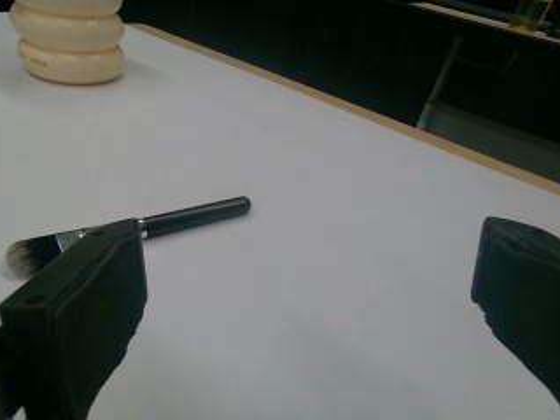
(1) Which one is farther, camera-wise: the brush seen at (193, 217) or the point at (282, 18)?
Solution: The point at (282, 18)
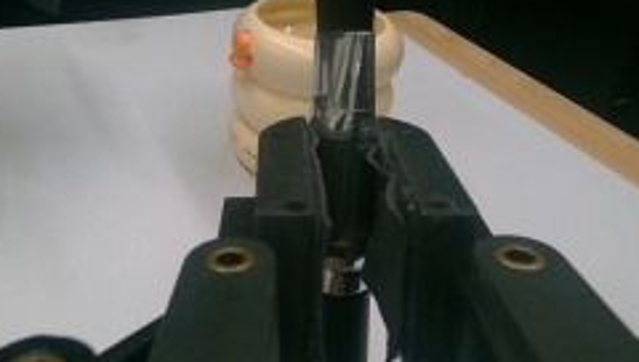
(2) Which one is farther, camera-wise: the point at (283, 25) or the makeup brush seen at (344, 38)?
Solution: The point at (283, 25)
